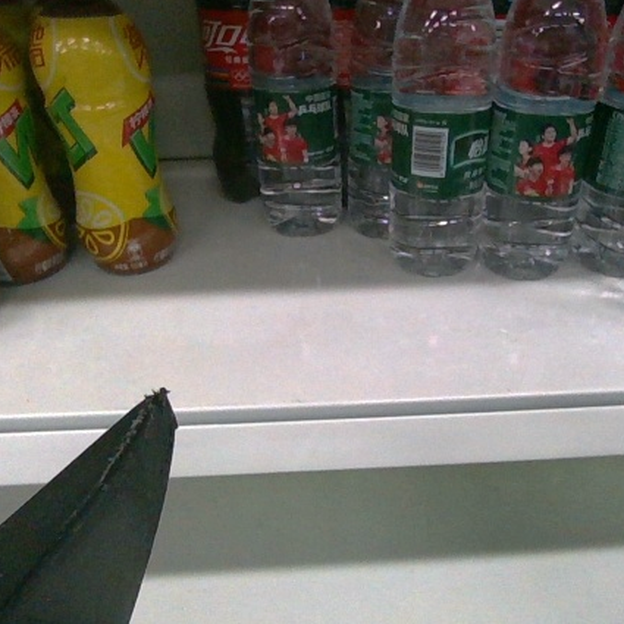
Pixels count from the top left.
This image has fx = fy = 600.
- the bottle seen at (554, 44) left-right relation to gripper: right
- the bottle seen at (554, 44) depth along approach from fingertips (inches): 10.9
